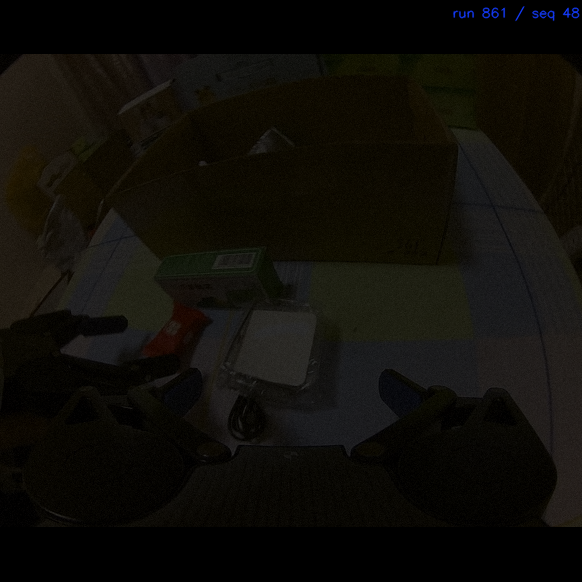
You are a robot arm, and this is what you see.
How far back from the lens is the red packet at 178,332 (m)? 0.239
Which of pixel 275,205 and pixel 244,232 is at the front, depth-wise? pixel 275,205
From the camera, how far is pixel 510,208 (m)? 0.242
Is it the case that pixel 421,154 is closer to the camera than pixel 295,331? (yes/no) yes
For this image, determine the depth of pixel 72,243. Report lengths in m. 0.912
